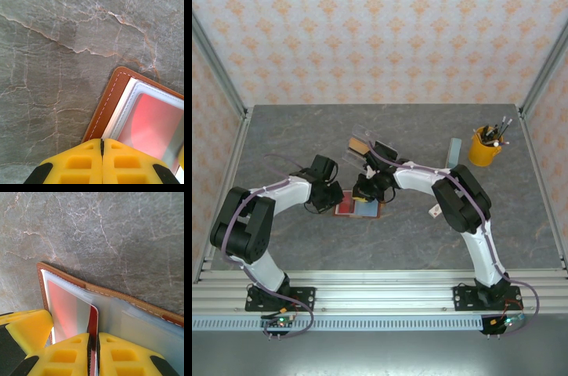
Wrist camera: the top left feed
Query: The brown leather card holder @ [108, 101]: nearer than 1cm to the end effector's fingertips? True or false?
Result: false
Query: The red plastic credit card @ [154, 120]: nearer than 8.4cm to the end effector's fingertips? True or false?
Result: true
